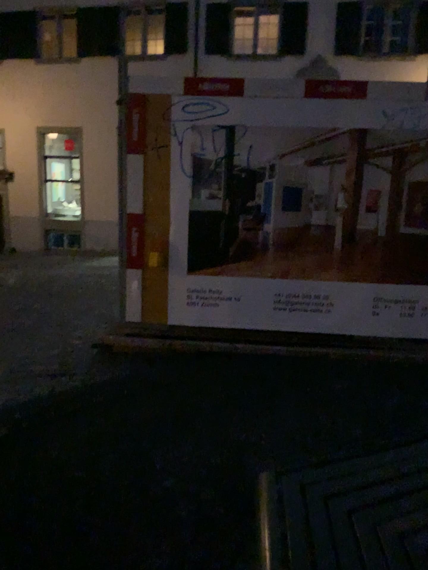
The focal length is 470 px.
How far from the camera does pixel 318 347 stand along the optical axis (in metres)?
4.19

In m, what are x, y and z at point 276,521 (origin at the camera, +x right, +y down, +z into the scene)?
(0.18, 0.70, 1.36)

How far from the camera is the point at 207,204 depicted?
4090mm

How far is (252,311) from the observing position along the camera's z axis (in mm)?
4230

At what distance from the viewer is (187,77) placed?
399 centimetres

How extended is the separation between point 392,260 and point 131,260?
2279mm

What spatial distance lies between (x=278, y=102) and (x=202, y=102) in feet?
2.08

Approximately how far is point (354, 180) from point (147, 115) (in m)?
1.84

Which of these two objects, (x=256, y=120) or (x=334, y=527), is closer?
(x=334, y=527)

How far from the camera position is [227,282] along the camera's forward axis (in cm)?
418

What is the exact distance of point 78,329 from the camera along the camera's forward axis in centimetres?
499

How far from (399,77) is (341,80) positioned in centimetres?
46

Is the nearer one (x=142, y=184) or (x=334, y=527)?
(x=334, y=527)

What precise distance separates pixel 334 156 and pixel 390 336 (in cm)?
166

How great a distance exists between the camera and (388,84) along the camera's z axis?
152 inches

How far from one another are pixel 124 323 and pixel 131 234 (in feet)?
2.70

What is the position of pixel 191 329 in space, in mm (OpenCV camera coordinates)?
(-193, 459, 4258)

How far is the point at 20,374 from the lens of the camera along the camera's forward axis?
3.89 metres

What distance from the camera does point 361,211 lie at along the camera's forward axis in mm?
4027

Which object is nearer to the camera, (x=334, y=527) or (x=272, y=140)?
(x=334, y=527)

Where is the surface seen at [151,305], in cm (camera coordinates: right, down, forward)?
(-56, 24, 426)
